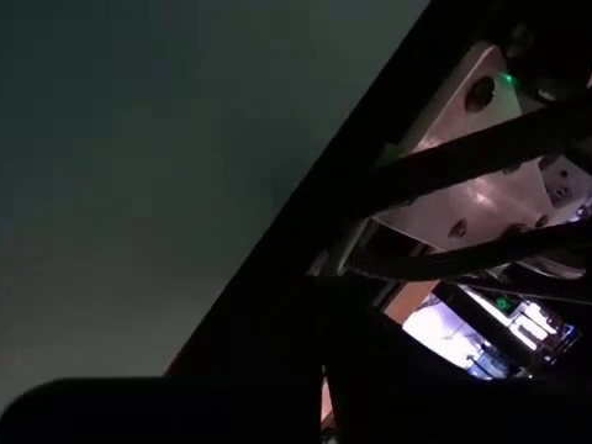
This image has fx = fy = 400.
### How far into the scene is the spot at pixel <4, 355>, counting from the camera? Answer in a sentence.
The depth is 0.09 meters.

### How far into the scene is the spot at pixel <281, 94>, counting from the camera? Answer in a sentence.
The depth is 0.09 meters.

### How far into the scene is the spot at pixel <131, 262>, counting from the camera? Answer in a sentence.
The depth is 0.09 meters.

### How far into the scene is the spot at pixel <119, 153>, counting from the camera? Answer in a sentence.
The depth is 0.07 meters.

### How far into the scene is the spot at pixel <148, 80>, counting from the camera? Answer in a sentence.
The depth is 0.07 meters.

